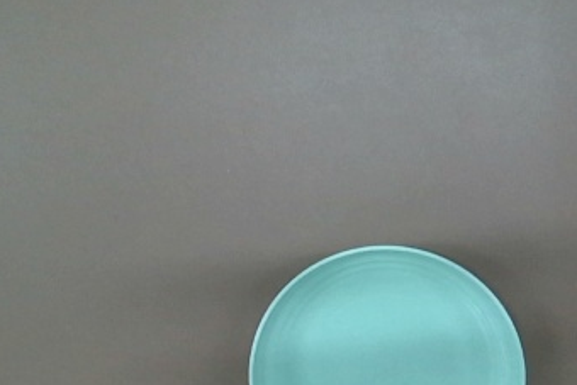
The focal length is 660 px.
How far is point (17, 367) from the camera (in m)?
0.51
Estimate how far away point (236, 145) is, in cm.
47.6
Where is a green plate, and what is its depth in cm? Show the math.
Location: (387, 363)
Opposite edges: (250, 377), (525, 377)
Size in pixels = 525 - 250 = 275 px
Real size ≈ 19.6 cm
Depth = focal length × real size / size in pixels = 660 × 19.6 / 275 = 47.0 cm
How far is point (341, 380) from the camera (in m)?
0.49
